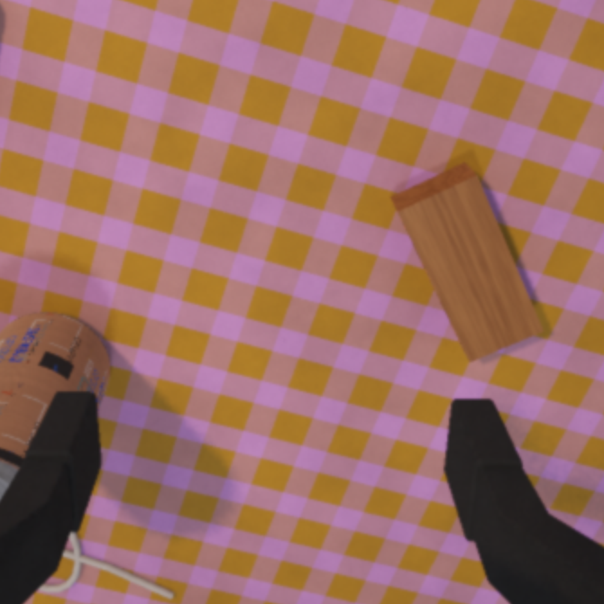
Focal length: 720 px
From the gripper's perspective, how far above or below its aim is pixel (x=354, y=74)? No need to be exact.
up 2 cm
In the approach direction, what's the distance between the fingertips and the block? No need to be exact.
approximately 22 cm
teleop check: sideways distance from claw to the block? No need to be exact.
right 10 cm
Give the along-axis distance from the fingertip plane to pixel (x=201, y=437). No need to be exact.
approximately 24 cm
